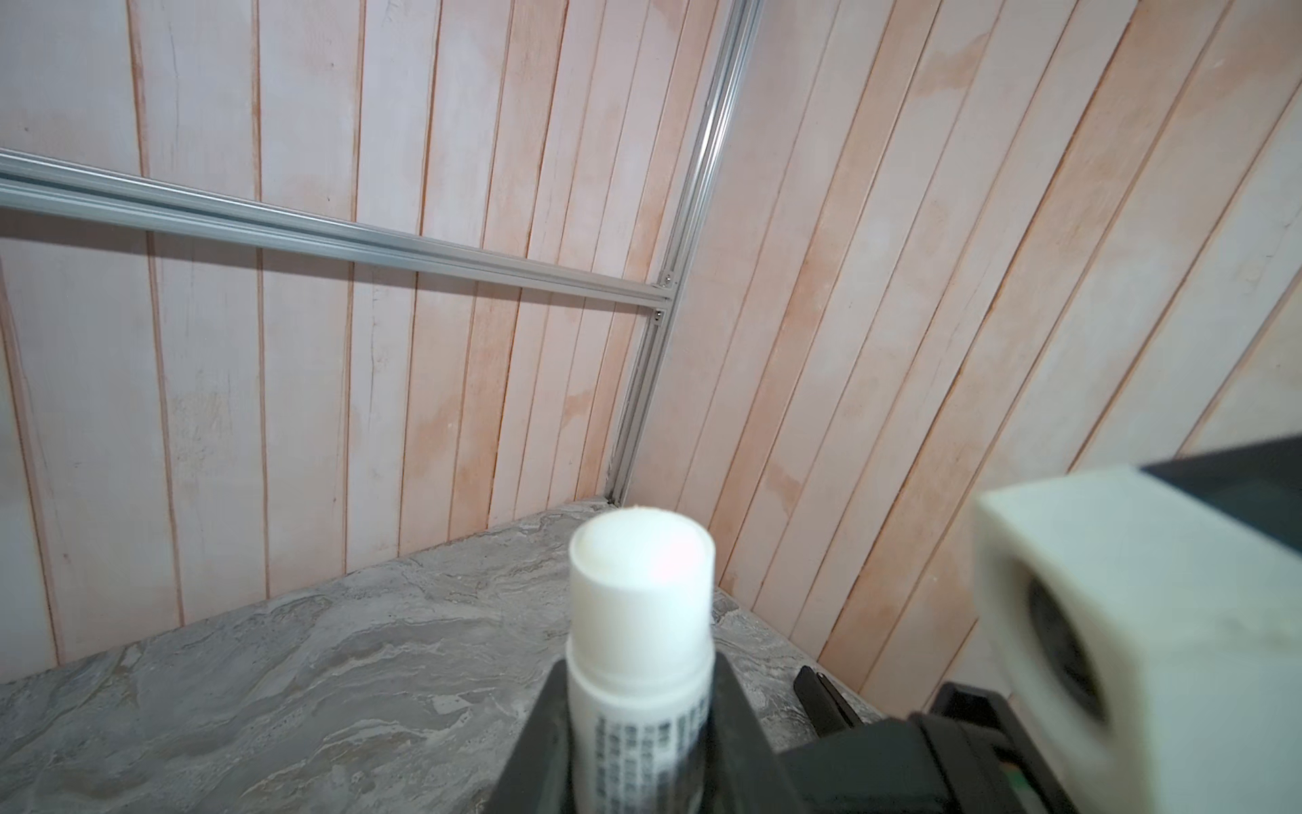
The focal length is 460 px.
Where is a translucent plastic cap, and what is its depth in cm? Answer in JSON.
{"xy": [639, 552], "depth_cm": 7.2}
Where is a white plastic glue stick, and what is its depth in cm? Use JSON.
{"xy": [639, 648], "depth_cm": 6.9}
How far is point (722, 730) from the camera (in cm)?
7.2
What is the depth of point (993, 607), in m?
0.082
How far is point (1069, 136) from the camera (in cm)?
50.3
